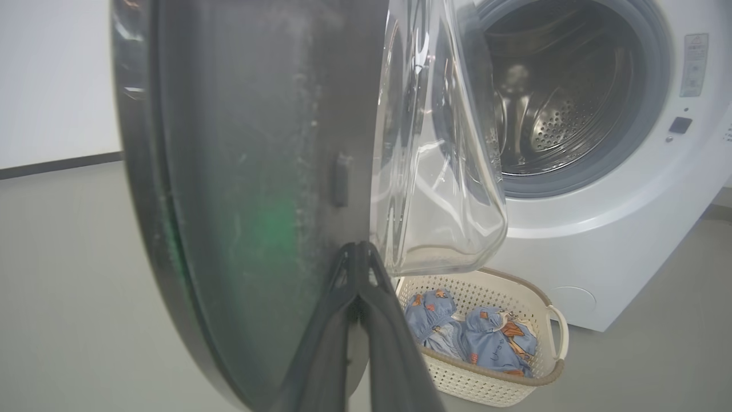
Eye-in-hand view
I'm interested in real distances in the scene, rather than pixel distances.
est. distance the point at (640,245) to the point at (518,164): 9.5 inches
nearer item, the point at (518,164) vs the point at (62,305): the point at (518,164)
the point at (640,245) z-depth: 18.3 inches
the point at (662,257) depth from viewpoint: 18.1 inches
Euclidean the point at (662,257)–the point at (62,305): 47.1 inches
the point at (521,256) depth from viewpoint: 21.6 inches
